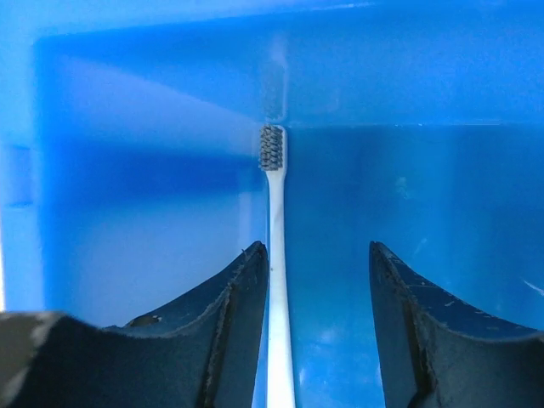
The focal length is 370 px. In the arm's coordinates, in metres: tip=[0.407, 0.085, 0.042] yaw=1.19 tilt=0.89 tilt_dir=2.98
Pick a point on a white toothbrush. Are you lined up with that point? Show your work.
White toothbrush: pixel (273, 144)
Spot straight below the gripper: (331, 244)
Gap right in the image ≈ -0.026 m
Gap up in the image ≈ 0.047 m
Image right, in the arm's axes = (cos(yaw), sin(yaw)) = (cos(1.19), sin(1.19)) = (0.372, 0.928)
Image up, in the arm's axes = (-sin(yaw), cos(yaw)) = (-0.928, 0.372)
Move = gap right × image right + gap up × image up = -0.026 × (0.372, 0.928) + 0.047 × (-0.928, 0.372) = (-0.053, -0.007) m
New position = tip + move = (0.407, 0.085) + (-0.053, -0.007) = (0.354, 0.078) m
Distance to move = √((-0.053)² + (-0.007)²) = 0.053 m
Lined up (within 0.02 m)? 0.053 ≥ 0.02, so no
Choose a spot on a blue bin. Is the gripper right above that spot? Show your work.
Blue bin: pixel (473, 112)
Spot straight below the gripper: (331, 244)
Gap right in the image ≈ 0.061 m
Gap up in the image ≈ 0.056 m
Image right, in the arm's axes = (cos(yaw), sin(yaw)) = (cos(1.19), sin(1.19)) = (0.372, 0.928)
Image up, in the arm's axes = (-sin(yaw), cos(yaw)) = (-0.928, 0.372)
Move = gap right × image right + gap up × image up = 0.061 × (0.372, 0.928) + 0.056 × (-0.928, 0.372) = (-0.029, 0.077) m
New position = tip + move = (0.407, 0.085) + (-0.029, 0.077) = (0.378, 0.162) m
Distance to move = √((-0.029)² + 0.077²) = 0.082 m
Lined up (within 0.02 m)? 0.082 ≥ 0.02, so no
